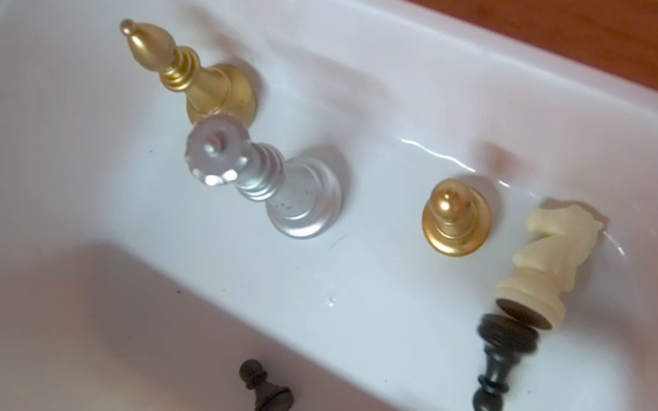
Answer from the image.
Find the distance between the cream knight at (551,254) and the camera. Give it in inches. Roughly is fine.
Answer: 6 in
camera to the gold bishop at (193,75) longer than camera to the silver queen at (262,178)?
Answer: yes
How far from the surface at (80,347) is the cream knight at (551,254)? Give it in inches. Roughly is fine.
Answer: 8 in
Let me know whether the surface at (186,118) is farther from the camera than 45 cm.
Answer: no
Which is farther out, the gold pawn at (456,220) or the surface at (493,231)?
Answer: the surface at (493,231)
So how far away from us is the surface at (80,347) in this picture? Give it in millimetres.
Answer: 221 mm
